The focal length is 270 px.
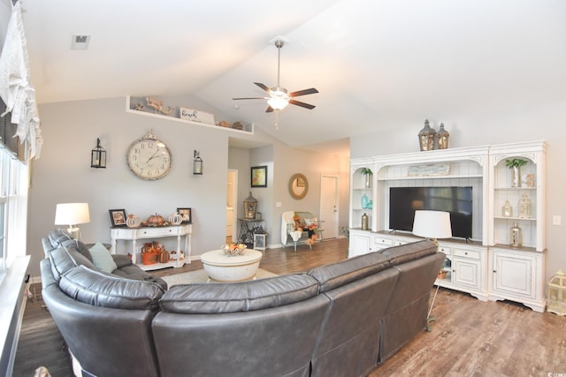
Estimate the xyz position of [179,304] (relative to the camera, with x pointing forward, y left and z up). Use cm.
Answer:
(127, 48, -54)

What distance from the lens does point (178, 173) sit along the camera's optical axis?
17.3ft

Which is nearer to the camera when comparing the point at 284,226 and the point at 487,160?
the point at 487,160

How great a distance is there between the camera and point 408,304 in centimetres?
231

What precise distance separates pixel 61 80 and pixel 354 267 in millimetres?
3850

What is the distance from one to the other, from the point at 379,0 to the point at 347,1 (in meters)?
0.32

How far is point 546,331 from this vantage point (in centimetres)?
276

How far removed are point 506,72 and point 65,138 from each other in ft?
19.8

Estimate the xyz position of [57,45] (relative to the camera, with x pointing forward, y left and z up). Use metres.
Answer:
(2.40, 1.97, 1.25)

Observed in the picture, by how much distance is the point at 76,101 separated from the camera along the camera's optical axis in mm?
4262

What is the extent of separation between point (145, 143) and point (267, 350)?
4.56 meters

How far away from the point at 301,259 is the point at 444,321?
10.3 feet

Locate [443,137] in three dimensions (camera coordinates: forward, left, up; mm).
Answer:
(4172, -2438, 779)

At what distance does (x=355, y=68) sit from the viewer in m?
3.77

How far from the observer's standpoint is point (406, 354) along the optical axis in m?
2.31

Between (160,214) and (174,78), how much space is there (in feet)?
7.92

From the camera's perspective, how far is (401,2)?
2.68 meters

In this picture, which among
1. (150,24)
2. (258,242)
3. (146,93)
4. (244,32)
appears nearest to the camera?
(150,24)

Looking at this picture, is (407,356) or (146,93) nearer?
(407,356)

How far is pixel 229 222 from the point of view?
7.82 meters

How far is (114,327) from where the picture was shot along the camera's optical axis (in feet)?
3.98

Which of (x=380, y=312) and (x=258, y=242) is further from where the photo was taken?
(x=258, y=242)

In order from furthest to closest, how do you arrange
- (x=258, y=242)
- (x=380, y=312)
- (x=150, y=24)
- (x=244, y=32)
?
(x=258, y=242) → (x=244, y=32) → (x=150, y=24) → (x=380, y=312)
